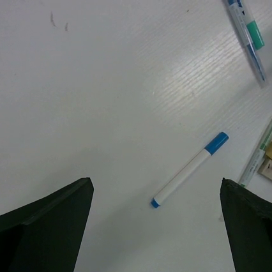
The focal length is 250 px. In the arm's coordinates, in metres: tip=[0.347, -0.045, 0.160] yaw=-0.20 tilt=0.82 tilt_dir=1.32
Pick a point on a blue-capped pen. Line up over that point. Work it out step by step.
Blue-capped pen: pixel (190, 170)
Spot straight below the gripper: (153, 162)
Offset right in the image ≈ 0.044 m
Offset up in the image ≈ -0.011 m
Image right, in the arm's axes = (cos(yaw), sin(yaw)) = (cos(-0.20), sin(-0.20)) = (0.980, -0.199)
Image up, in the arm's axes = (-sin(yaw), cos(yaw)) = (0.199, 0.980)
Move = offset right × image right + offset up × image up = 0.044 × (0.980, -0.199) + (-0.011) × (0.199, 0.980) = (0.041, -0.020) m
Goal = tip + move = (0.347, -0.045) + (0.041, -0.020) = (0.388, -0.065) m
Length of the move = √(0.041² + (-0.020)²) = 0.046 m
Lined up before the move (within 0.02 m)? 0.046 ≥ 0.02, so no
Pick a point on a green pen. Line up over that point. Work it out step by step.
Green pen: pixel (259, 150)
Spot straight below the gripper: (153, 162)
Offset right in the image ≈ 0.130 m
Offset up in the image ≈ 0.012 m
Image right, in the arm's axes = (cos(yaw), sin(yaw)) = (cos(-0.20), sin(-0.20)) = (0.980, -0.199)
Image up, in the arm's axes = (-sin(yaw), cos(yaw)) = (0.199, 0.980)
Move = offset right × image right + offset up × image up = 0.130 × (0.980, -0.199) + 0.012 × (0.199, 0.980) = (0.130, -0.014) m
Goal = tip + move = (0.347, -0.045) + (0.130, -0.014) = (0.477, -0.059) m
Length of the move = √(0.130² + (-0.014)²) = 0.131 m
Lined up before the move (within 0.02 m)? 0.131 ≥ 0.02, so no
